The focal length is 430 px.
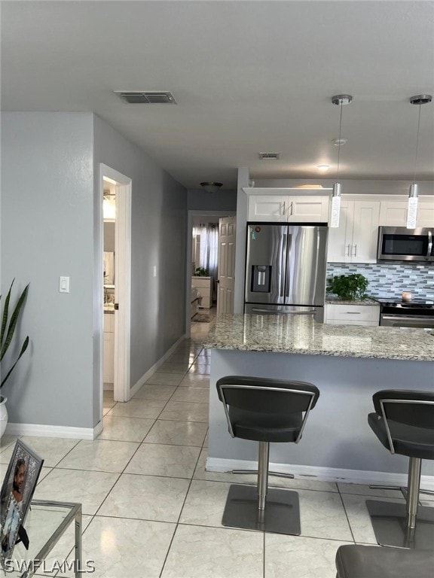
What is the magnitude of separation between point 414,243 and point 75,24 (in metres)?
4.39

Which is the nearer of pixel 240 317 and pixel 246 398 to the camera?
pixel 246 398

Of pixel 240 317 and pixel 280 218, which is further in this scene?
pixel 280 218

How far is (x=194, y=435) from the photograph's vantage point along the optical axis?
3463 millimetres

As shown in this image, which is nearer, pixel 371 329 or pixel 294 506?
pixel 294 506

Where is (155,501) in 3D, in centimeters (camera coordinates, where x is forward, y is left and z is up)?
(254, 36, -126)

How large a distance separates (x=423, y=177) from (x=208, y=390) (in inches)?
144

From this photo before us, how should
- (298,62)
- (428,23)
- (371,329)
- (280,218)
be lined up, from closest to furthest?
1. (428,23)
2. (298,62)
3. (371,329)
4. (280,218)

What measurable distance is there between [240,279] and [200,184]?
6.34 ft

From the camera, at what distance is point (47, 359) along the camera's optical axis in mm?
3340

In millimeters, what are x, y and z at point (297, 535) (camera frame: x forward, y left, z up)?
(2268, -430, -1309)

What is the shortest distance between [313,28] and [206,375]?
400 cm

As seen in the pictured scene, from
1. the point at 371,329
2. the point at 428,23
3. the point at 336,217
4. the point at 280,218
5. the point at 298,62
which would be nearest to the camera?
the point at 428,23

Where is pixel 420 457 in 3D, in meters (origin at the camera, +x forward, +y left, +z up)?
(2.13, -1.01, -0.84)

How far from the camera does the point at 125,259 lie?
400cm

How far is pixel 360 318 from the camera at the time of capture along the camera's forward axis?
5.06 metres

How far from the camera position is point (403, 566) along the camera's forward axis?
4.50 feet

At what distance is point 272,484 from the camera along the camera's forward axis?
2762 mm

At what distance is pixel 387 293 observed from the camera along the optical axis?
5523 millimetres

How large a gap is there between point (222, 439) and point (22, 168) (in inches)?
97.3

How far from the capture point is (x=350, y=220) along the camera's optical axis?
5.18 m

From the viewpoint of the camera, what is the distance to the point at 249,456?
114 inches

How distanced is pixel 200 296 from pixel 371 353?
8.48 meters
